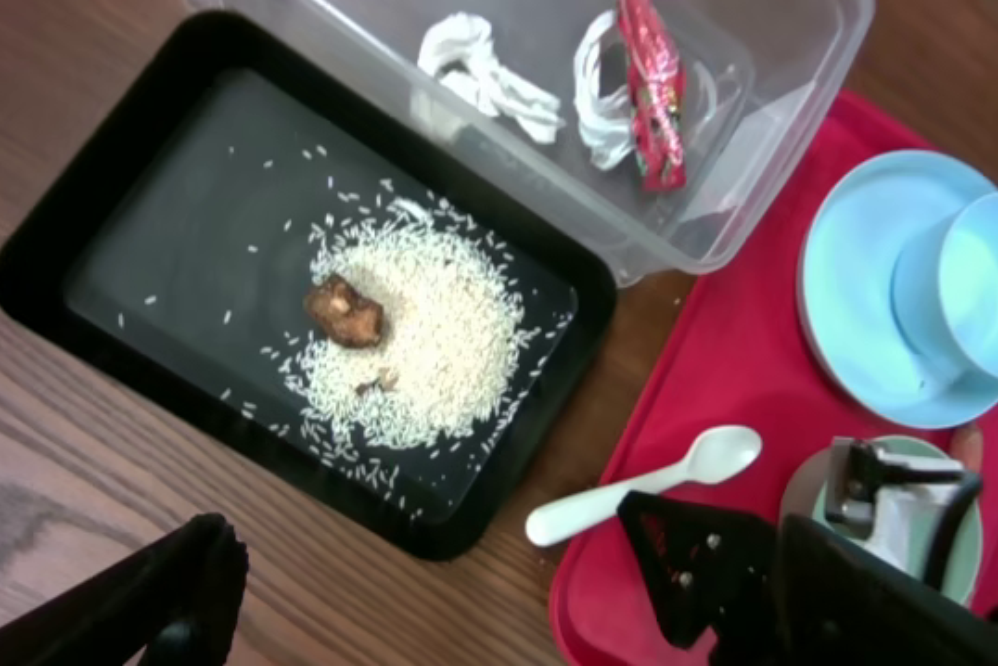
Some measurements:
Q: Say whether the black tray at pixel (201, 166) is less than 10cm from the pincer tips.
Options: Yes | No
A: No
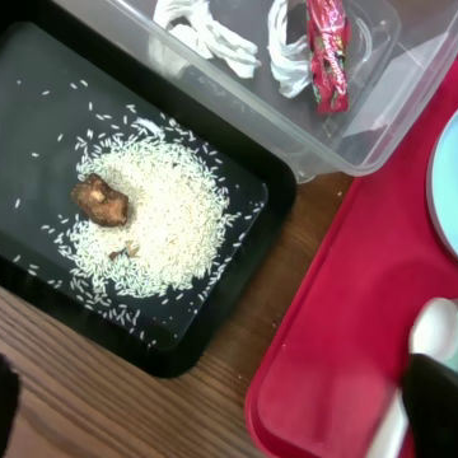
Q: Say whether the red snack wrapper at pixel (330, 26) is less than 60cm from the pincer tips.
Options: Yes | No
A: Yes
